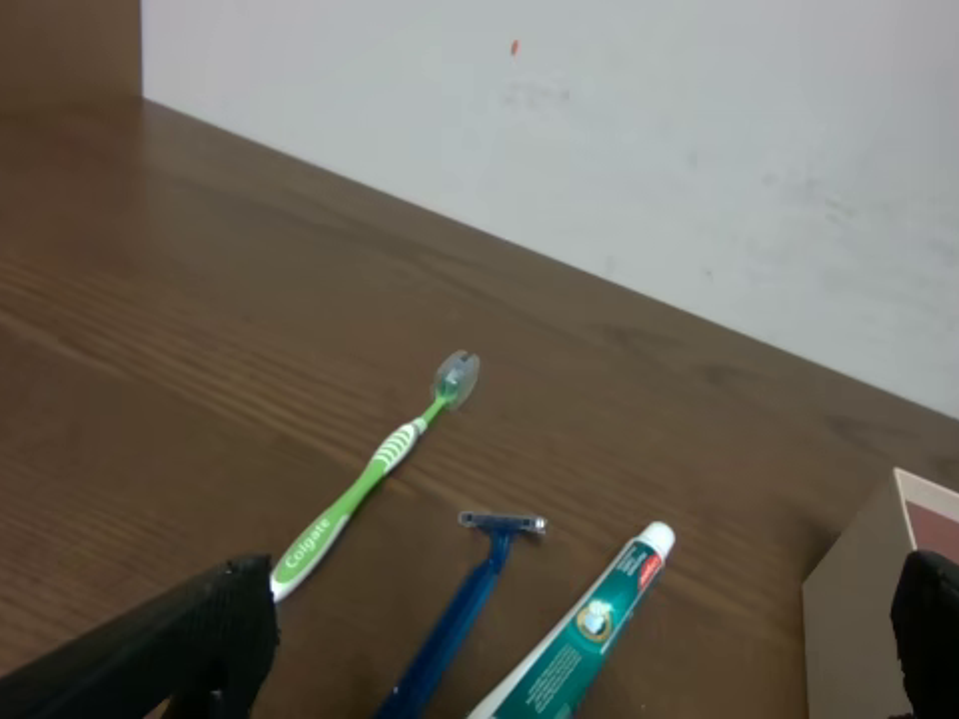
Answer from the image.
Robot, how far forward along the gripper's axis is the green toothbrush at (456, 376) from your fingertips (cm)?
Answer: Approx. 27.8 centimetres.
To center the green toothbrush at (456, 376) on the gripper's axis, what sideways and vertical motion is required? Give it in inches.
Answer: Left by 2.8 inches, down by 4.3 inches.
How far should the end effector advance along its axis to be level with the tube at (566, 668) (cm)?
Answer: Approx. 10.7 centimetres.
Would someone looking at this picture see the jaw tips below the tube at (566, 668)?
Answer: No.
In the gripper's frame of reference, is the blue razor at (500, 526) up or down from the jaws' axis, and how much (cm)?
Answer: Down by 14.5 centimetres.
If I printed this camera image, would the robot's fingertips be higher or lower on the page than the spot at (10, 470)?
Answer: Lower.
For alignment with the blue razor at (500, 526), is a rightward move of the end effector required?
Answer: No.
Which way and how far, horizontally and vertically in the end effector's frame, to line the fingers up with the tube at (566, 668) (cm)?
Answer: Left by 0.2 centimetres, down by 15.1 centimetres.
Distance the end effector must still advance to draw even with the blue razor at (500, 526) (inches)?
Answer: Approx. 7.3 inches.
